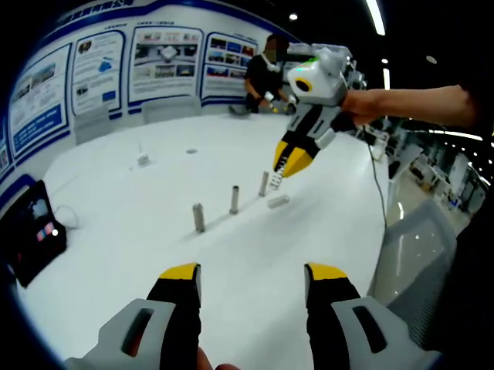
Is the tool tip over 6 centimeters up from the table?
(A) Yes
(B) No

A

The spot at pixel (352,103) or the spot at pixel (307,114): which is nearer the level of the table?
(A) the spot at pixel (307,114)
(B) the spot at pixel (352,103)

A

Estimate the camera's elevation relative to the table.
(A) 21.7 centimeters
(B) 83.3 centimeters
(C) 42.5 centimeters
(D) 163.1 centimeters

A

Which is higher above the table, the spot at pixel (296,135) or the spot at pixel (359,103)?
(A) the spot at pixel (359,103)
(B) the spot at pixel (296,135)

A

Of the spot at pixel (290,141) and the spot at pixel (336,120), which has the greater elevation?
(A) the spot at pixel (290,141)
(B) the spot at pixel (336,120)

B

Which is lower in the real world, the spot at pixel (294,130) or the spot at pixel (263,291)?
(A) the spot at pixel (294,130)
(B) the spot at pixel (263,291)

B

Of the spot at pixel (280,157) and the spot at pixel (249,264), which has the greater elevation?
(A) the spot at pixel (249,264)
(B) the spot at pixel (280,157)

B

